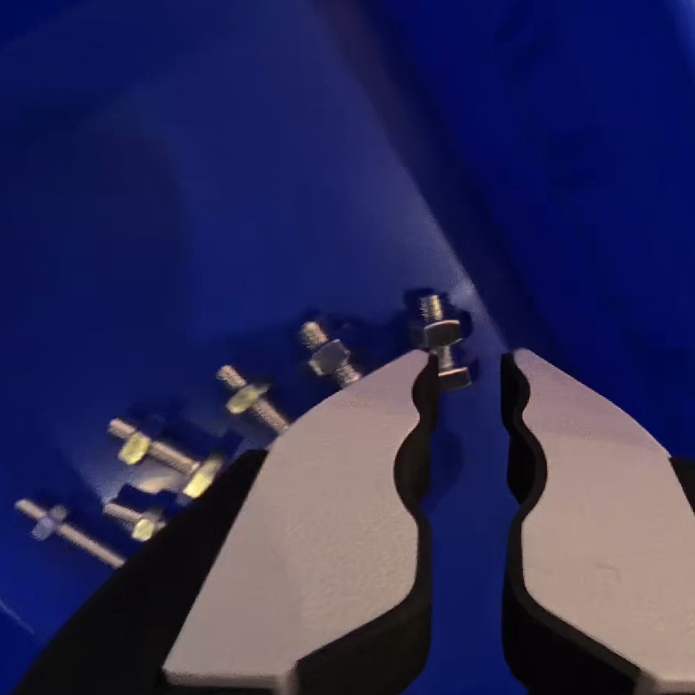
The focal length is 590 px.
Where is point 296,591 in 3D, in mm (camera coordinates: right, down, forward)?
(-5, 30, 73)

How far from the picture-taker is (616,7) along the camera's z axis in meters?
0.078

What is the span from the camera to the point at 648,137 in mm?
85

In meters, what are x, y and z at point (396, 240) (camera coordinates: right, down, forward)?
(0.016, -0.030, 0.171)

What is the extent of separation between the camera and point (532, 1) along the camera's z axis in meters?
0.096

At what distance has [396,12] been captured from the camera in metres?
0.155

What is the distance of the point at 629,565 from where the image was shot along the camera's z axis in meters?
0.068

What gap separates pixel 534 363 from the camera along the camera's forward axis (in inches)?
4.52

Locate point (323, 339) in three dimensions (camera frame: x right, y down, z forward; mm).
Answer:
(-4, -1, 165)

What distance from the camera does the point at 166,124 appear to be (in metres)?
0.167

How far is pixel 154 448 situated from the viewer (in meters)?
0.174

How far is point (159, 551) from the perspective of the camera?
0.268ft
